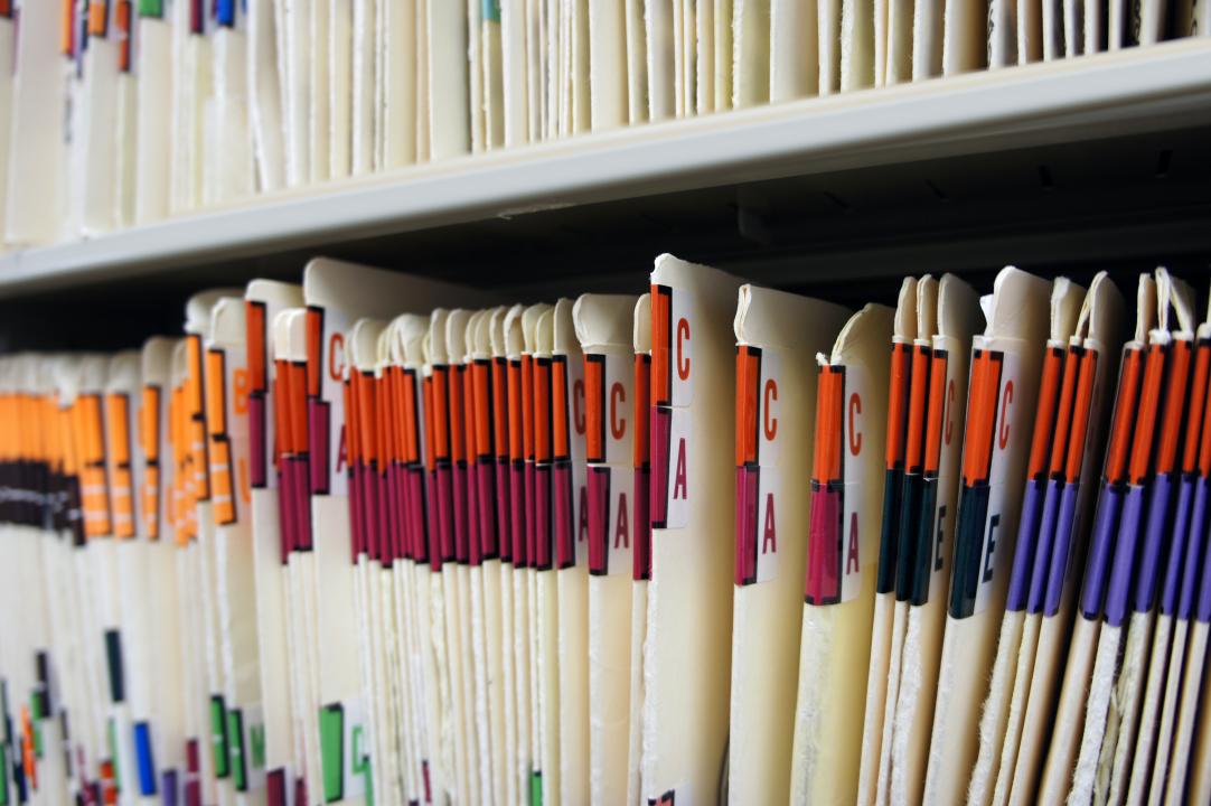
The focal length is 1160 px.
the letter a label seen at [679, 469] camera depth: 14.5in
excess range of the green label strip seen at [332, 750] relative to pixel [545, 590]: 2.4in
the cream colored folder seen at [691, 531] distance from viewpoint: 14.8in
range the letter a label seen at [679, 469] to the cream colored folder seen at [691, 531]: 0.9in
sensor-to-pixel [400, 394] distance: 17.2in
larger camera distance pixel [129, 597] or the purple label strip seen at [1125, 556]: Pixel [129, 597]
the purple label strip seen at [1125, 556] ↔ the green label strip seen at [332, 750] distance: 11.9in
